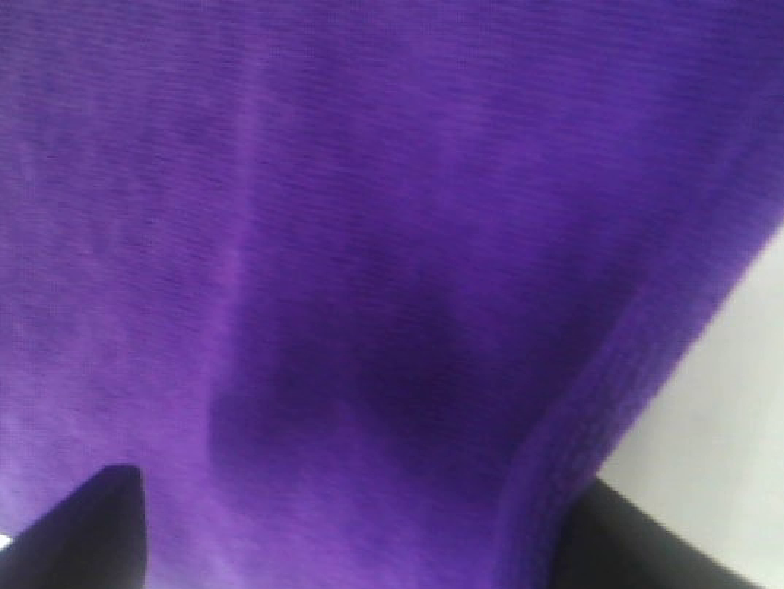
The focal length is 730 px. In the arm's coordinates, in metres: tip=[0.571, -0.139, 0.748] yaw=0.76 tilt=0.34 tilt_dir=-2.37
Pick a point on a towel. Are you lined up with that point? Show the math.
Towel: pixel (310, 219)
Going straight down, the gripper lands at: (352, 492)
Gap right in the picture ≈ -0.008 m
Gap up in the picture ≈ 0.047 m
Picture right, in the arm's axes = (cos(yaw), sin(yaw)) = (cos(0.76), sin(0.76)) = (0.725, 0.689)
Picture up, in the arm's axes = (-sin(yaw), cos(yaw)) = (-0.689, 0.725)
Move = gap right · picture right + gap up · picture up = -0.008 · (0.725, 0.689) + 0.047 · (-0.689, 0.725) = (-0.038, 0.029) m
Goal = tip + move = (0.571, -0.139) + (-0.038, 0.029) = (0.533, -0.110) m
Length of the move = √((-0.038)² + 0.029²) = 0.048 m
Lined up (within 0.02 m)? 0.048 ≥ 0.02, so no
